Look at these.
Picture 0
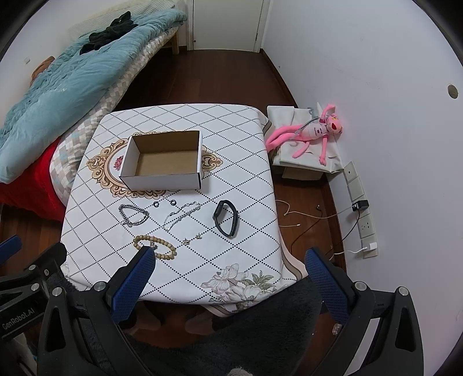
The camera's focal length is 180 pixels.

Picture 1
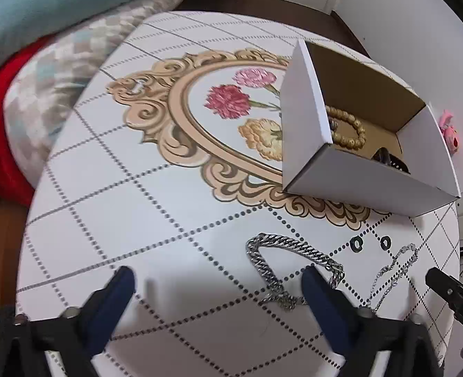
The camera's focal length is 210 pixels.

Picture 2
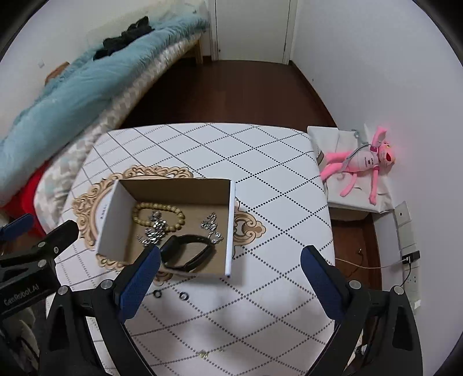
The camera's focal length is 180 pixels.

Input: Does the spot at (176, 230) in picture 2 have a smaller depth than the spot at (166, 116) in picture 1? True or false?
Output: false
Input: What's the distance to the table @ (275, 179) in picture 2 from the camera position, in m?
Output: 0.309 m
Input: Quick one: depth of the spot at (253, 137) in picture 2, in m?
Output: 0.361 m
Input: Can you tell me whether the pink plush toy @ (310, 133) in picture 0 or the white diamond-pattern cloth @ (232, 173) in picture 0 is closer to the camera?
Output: the white diamond-pattern cloth
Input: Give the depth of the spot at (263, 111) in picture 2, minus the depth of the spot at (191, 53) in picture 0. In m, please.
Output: -0.495 m
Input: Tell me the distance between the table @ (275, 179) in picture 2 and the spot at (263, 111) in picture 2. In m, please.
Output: 0.997 m
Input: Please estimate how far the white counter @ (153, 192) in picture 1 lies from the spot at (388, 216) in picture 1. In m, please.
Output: 0.218 m
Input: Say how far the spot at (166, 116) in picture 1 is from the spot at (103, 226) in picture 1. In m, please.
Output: 0.109 m
